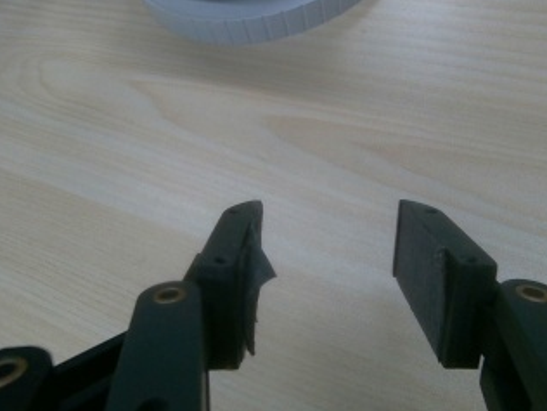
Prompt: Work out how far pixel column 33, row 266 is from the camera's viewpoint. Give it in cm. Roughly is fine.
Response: 18 cm

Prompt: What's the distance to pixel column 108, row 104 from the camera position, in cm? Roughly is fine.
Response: 21 cm

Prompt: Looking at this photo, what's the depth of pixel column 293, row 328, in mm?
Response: 139 mm

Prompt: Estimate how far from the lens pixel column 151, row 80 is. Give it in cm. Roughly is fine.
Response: 21 cm

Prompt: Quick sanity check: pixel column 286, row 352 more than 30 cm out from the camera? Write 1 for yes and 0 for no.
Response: 0

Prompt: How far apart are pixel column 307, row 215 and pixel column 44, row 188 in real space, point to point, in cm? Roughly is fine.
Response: 14 cm

